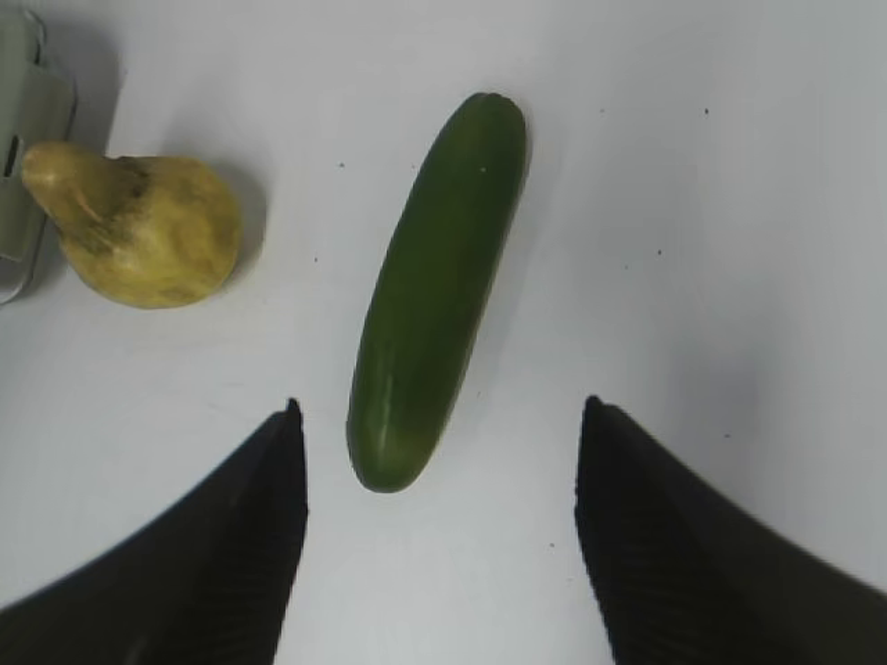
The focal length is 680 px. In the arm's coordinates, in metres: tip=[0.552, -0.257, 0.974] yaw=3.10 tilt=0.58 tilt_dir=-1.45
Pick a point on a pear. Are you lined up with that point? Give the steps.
Pear: at (148, 225)
Spot straight below the gripper: (476, 422)
Error right in the picture ≈ -0.130 m
Error up in the picture ≈ 0.083 m
Picture right, in the arm's axes = (cos(yaw), sin(yaw)) = (cos(3.10), sin(3.10)) = (-0.999, 0.042)
Picture up, in the arm's axes = (-sin(yaw), cos(yaw)) = (-0.042, -0.999)
Move = error right × picture right + error up × picture up = -0.130 × (-0.999, 0.042) + 0.083 × (-0.042, -0.999) = (0.126, -0.088) m
New position = tip + move = (0.552, -0.257) + (0.126, -0.088) = (0.678, -0.345) m
Distance to move = √(0.126² + (-0.088)²) = 0.154 m
Lined up (within 0.02 m)? 0.154 ≥ 0.02, so no
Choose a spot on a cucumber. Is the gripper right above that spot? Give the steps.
Cucumber: at (438, 269)
Spot straight below the gripper: (476, 422)
Error right in the picture ≈ -0.013 m
Error up in the picture ≈ 0.064 m
Picture right, in the arm's axes = (cos(yaw), sin(yaw)) = (cos(3.10), sin(3.10)) = (-0.999, 0.042)
Picture up, in the arm's axes = (-sin(yaw), cos(yaw)) = (-0.042, -0.999)
Move = error right × picture right + error up × picture up = -0.013 × (-0.999, 0.042) + 0.064 × (-0.042, -0.999) = (0.010, -0.064) m
New position = tip + move = (0.552, -0.257) + (0.010, -0.064) = (0.562, -0.321) m
Distance to move = √(0.010² + (-0.064)²) = 0.065 m
Lined up (within 0.02 m)? 0.065 ≥ 0.02, so no
